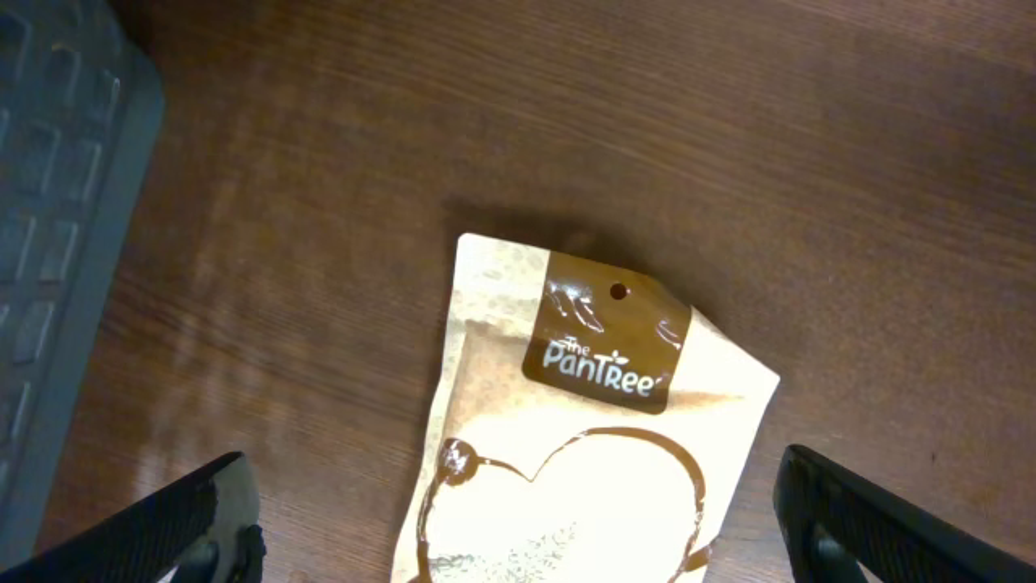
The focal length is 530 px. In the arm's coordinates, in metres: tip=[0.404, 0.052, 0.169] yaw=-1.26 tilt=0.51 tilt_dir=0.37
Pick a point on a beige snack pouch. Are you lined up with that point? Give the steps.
Beige snack pouch: at (602, 397)
Where the gripper would land: (528, 381)
Offset right in the picture ≈ 0.035 m
Offset up in the picture ≈ -0.007 m
Picture right, in the arm's axes = (cos(yaw), sin(yaw)) = (cos(-1.26), sin(-1.26)) = (0.306, -0.952)
Picture up, in the arm's axes = (-sin(yaw), cos(yaw)) = (0.952, 0.306)
Move = offset right × picture right + offset up × picture up = 0.035 × (0.306, -0.952) + (-0.007) × (0.952, 0.306) = (0.004, -0.035) m
New position = tip + move = (0.404, 0.052) + (0.004, -0.035) = (0.408, 0.017) m
Length of the move = √(0.004² + (-0.035)²) = 0.035 m
Lined up (within 0.02 m)? 0.035 ≥ 0.02, so no
